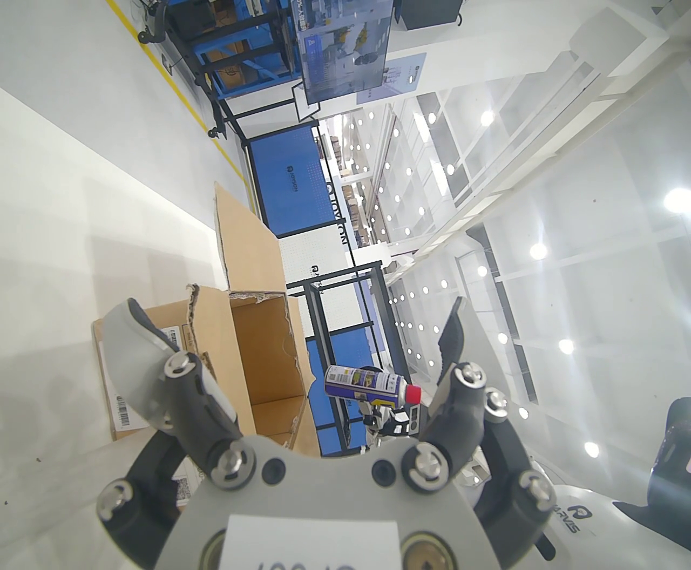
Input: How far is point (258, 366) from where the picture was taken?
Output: 58.8 centimetres.
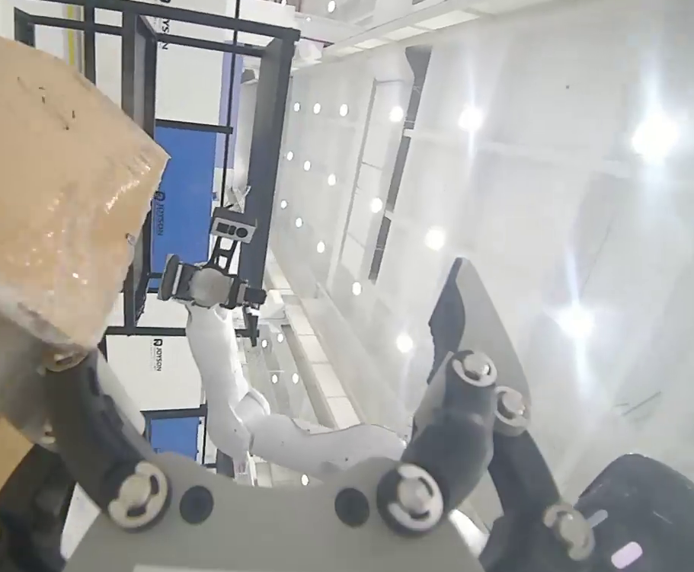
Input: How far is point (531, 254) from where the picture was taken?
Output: 408.6 centimetres.
